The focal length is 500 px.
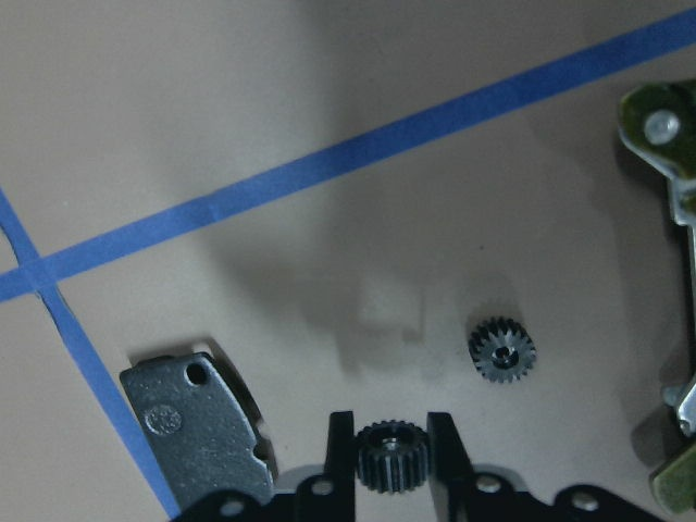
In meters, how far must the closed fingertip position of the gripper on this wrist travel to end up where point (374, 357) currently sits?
0.036

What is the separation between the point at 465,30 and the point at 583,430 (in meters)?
0.152

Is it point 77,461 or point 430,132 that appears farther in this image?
point 77,461

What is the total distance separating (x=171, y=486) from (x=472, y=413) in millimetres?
121

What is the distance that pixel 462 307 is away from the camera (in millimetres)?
181

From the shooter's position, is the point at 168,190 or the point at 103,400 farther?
the point at 103,400

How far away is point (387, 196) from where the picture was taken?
0.169 m

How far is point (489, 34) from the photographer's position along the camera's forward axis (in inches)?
6.03

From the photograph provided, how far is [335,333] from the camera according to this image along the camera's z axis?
18.6cm

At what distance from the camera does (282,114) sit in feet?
0.532

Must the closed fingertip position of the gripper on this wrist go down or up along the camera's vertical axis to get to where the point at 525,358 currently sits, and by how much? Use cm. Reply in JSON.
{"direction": "up", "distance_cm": 2.4}

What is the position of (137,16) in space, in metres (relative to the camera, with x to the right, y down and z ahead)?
(-0.066, -0.076, 0.155)

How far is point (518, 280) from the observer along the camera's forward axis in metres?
0.177

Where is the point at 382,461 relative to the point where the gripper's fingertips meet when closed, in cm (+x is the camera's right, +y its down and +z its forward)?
(-0.4, -0.2, -1.9)

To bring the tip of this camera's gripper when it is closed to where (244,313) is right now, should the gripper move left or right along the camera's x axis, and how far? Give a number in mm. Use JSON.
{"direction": "left", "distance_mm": 51}

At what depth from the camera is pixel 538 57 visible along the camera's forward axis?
0.155 meters

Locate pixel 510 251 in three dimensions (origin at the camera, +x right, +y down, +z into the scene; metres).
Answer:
(0.055, -0.004, 0.174)

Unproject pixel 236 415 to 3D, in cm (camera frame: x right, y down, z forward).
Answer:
(-4.2, 5.7, 18.7)

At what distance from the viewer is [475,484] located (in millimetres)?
113

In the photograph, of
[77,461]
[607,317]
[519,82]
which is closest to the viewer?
[519,82]

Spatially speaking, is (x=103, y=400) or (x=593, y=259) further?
(x=103, y=400)

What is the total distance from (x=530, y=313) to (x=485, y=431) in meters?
0.051

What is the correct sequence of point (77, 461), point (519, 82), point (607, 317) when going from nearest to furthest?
point (519, 82) → point (607, 317) → point (77, 461)

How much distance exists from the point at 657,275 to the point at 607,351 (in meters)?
0.032

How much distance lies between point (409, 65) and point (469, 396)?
0.396 feet

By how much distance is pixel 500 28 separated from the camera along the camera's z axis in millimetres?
153

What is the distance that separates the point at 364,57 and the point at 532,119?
0.056 metres
